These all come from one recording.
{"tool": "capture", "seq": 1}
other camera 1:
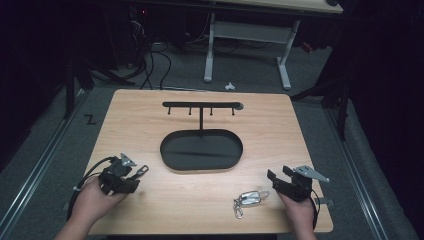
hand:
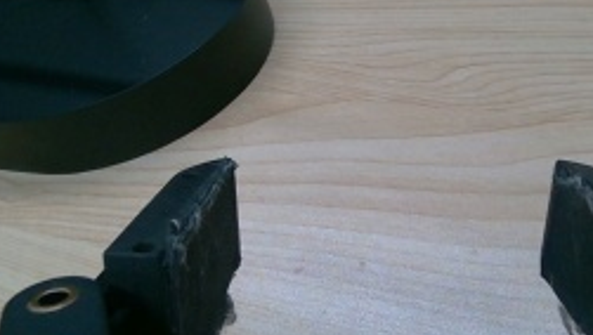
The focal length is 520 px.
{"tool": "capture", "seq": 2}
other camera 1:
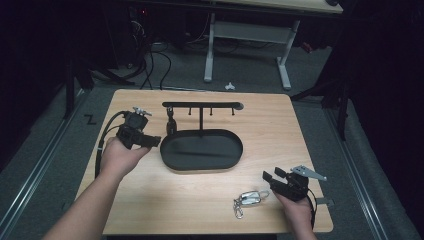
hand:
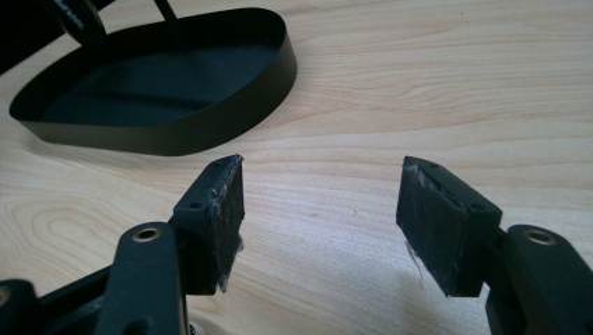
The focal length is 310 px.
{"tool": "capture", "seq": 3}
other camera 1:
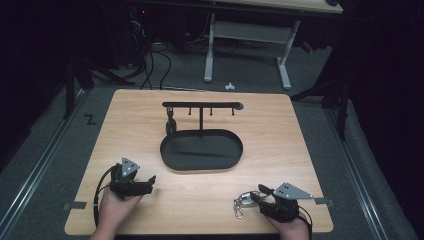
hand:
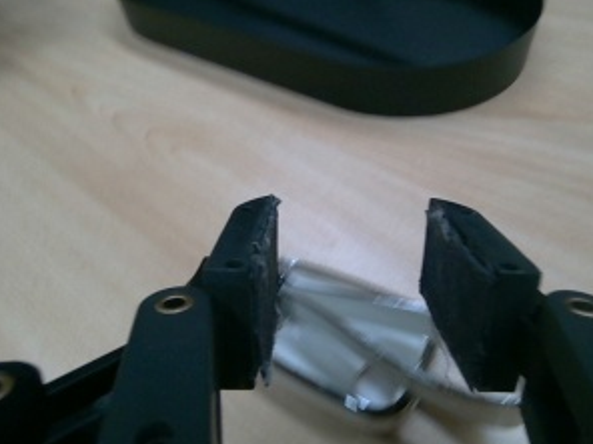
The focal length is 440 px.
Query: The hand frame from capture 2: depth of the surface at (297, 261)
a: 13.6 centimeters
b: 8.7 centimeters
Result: a
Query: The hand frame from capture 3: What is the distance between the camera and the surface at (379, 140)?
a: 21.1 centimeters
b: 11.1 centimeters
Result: a
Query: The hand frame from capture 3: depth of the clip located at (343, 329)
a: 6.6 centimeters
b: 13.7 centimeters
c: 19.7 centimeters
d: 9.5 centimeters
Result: b
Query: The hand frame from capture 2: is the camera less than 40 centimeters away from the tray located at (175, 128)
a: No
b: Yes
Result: b
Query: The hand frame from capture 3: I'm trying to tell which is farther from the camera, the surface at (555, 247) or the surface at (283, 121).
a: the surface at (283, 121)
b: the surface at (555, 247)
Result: a
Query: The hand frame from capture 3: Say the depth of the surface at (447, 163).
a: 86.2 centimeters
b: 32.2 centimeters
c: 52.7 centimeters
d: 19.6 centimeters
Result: d
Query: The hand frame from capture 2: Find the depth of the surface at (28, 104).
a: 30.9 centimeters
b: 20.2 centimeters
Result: a
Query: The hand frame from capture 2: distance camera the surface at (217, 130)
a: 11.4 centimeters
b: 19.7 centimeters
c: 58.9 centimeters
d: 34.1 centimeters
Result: b
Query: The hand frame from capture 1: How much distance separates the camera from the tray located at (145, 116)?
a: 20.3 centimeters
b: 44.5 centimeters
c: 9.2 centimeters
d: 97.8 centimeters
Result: a
